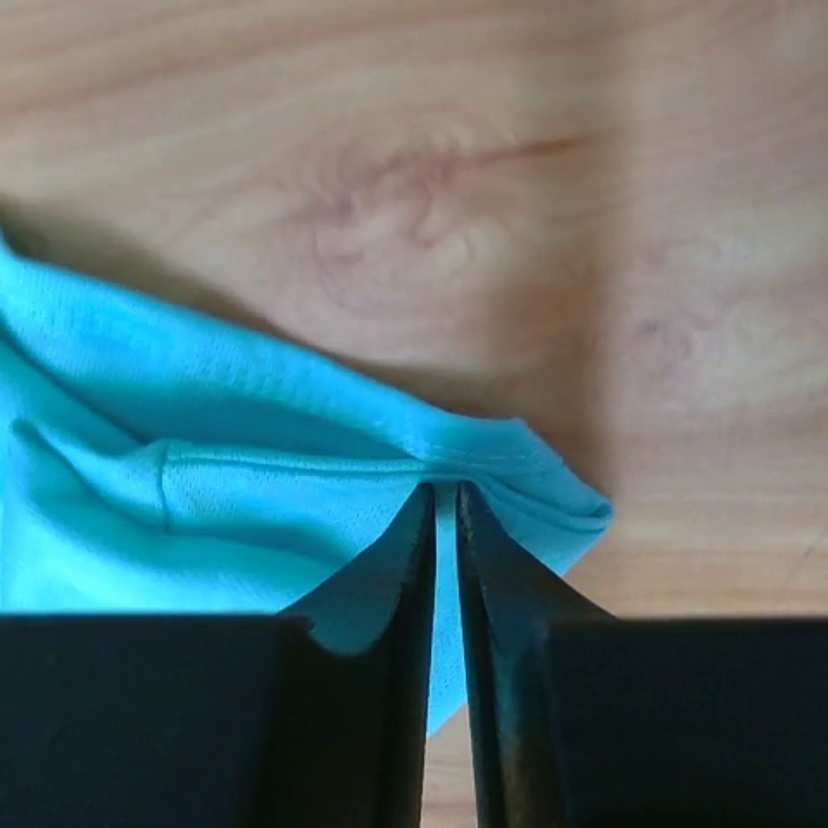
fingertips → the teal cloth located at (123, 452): 7.7 cm
